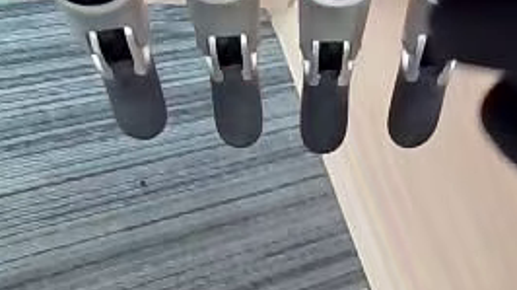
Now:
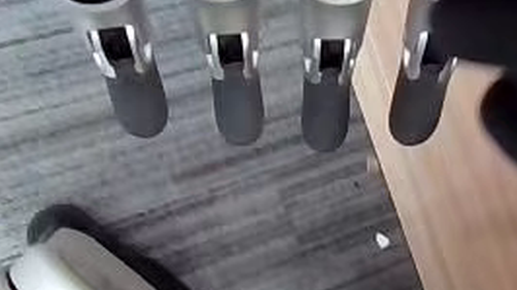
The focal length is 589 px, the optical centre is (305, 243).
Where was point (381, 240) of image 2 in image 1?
out of view
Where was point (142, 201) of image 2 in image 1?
out of view
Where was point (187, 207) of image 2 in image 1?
out of view
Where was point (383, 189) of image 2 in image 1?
out of view
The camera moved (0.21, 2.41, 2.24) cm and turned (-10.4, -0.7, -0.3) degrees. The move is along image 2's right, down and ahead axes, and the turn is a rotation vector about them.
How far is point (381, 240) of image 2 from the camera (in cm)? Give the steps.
Match in image 1: out of view, so can't triangulate
Depth by eye ≈ 63.9 cm
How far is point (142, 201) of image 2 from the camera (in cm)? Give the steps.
Match in image 1: out of view, so can't triangulate
Depth by eye ≈ 56.0 cm
